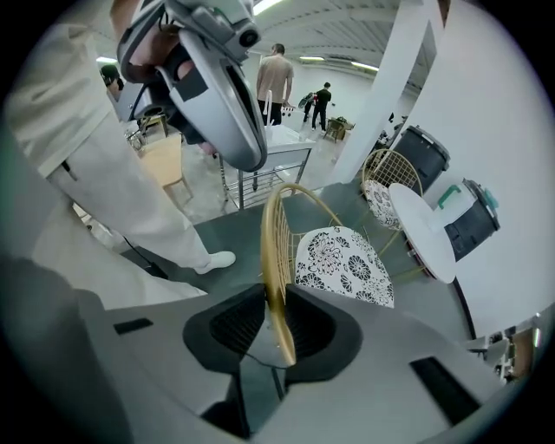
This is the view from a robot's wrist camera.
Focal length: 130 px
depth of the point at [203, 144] 11.0 centimetres.
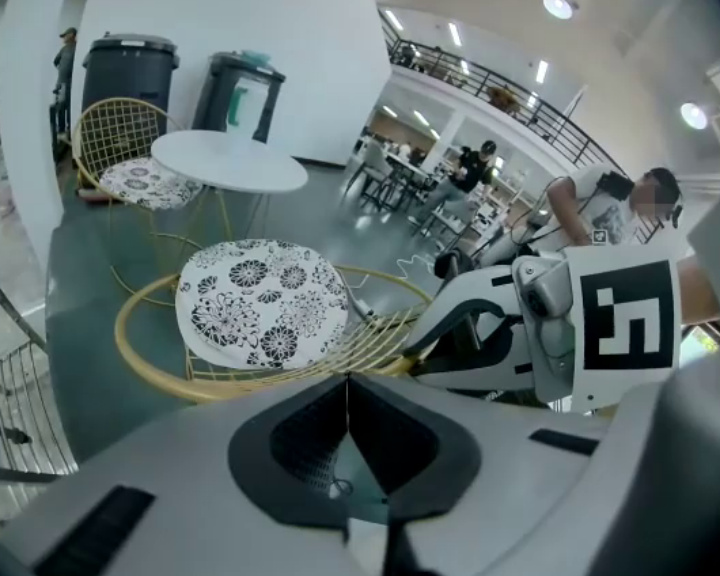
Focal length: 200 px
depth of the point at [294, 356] 40.5 centimetres.
